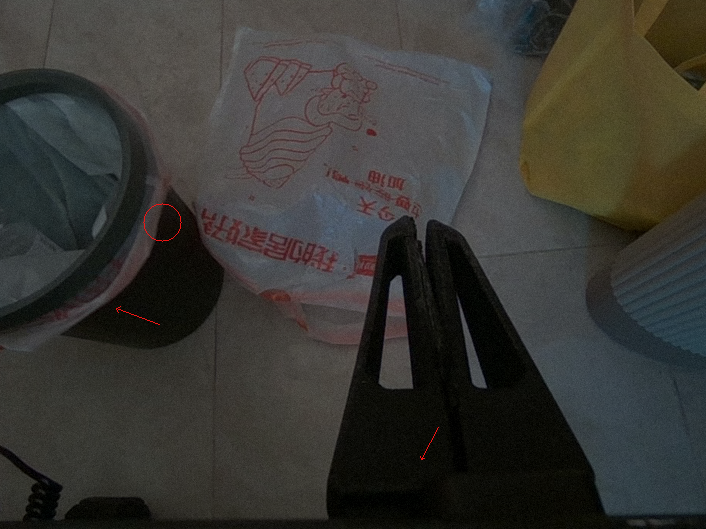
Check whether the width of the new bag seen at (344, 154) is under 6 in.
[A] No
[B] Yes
A
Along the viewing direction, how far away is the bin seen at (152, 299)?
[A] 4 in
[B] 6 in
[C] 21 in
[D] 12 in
C
